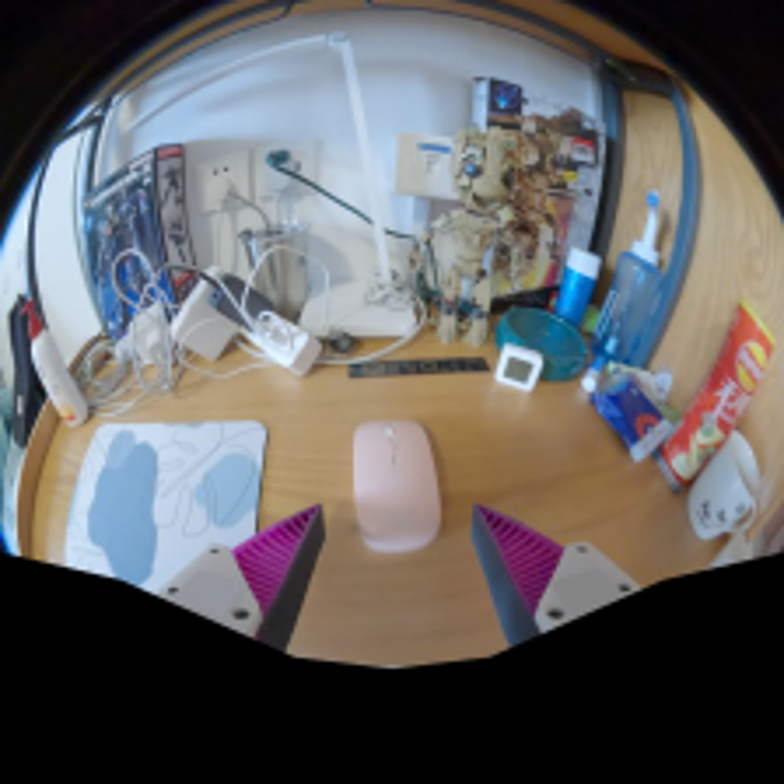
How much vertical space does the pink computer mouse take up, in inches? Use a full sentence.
The pink computer mouse stands 0.6 inches high.
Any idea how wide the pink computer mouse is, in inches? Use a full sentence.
The pink computer mouse is approximately 2.2 inches in width.
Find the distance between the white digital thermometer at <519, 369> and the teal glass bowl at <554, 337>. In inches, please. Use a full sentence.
Measured in 3D, the distance from the white digital thermometer at <519, 369> to the teal glass bowl at <554, 337> is 4.8 inches.
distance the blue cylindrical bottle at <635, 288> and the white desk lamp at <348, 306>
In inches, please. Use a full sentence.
The blue cylindrical bottle at <635, 288> and the white desk lamp at <348, 306> are 15.2 inches apart.
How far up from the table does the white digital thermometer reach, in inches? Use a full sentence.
The white digital thermometer stands 1.7 inches high.
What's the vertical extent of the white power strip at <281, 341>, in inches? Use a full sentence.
The white power strip at <281, 341> stands 1.9 inches high.
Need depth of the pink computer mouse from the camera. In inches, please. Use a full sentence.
The photo places the pink computer mouse at a depth of 9.2 inches.
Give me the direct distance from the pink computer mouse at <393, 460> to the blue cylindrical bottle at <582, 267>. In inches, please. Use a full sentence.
The estimated distance from the blue cylindrical bottle at <582, 267> to the pink computer mouse at <393, 460> is 13.8 inches.
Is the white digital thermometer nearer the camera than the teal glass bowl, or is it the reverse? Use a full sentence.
When the white digital thermometer and the teal glass bowl are compared by distance to the camera, the closer is the white digital thermometer.
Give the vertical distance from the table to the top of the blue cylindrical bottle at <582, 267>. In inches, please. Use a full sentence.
The top of the blue cylindrical bottle at <582, 267> is 5.2 inches above the table.
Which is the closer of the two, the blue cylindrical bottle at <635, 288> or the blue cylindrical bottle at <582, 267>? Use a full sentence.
Comparing the blue cylindrical bottle at <635, 288> and the blue cylindrical bottle at <582, 267>, the smaller distance from the camera belongs to the blue cylindrical bottle at <635, 288>.
